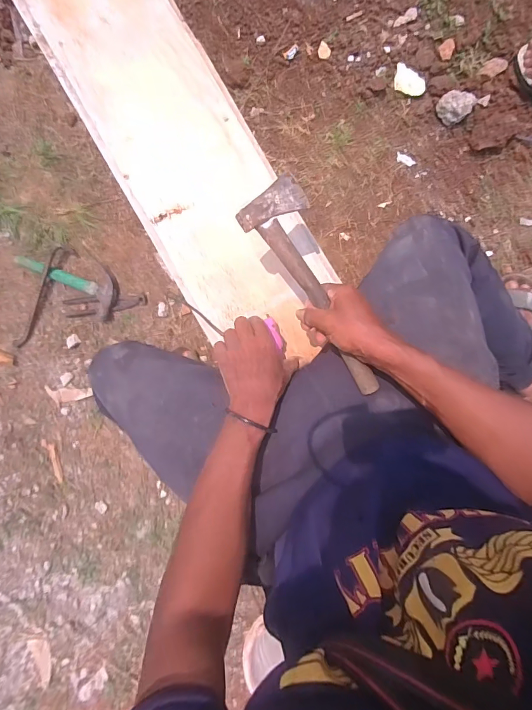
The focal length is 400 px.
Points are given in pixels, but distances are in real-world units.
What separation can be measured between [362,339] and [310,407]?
123 mm

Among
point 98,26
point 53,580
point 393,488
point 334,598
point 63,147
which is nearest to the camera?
point 334,598

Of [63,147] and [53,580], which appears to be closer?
[63,147]

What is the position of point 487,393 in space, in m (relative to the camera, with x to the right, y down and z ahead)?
(0.218, 0.033, 0.409)

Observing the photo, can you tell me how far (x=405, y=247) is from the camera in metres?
0.605

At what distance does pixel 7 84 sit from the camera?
3.155 ft

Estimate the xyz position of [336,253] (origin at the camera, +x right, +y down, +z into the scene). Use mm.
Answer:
(165, -247, 925)

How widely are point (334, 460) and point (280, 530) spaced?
4.00 inches

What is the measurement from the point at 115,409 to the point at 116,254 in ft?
1.892

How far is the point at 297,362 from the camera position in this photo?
0.582 meters

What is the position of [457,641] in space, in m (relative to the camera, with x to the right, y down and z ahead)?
(0.102, 0.149, 0.240)

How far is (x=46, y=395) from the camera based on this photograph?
1114 millimetres

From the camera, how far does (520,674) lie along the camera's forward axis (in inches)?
8.30

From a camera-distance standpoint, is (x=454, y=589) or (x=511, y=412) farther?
(x=511, y=412)

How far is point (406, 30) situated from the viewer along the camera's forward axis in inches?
31.97

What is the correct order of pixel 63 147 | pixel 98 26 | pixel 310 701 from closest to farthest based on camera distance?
pixel 310 701 → pixel 98 26 → pixel 63 147

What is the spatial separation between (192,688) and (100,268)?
35.88 inches

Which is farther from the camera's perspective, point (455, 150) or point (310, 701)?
point (455, 150)

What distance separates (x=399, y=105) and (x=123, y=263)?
76.1 cm

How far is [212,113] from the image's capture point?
0.592 meters

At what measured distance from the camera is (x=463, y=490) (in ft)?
1.297

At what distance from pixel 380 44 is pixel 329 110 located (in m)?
0.178

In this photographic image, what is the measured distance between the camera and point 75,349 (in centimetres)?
108.2
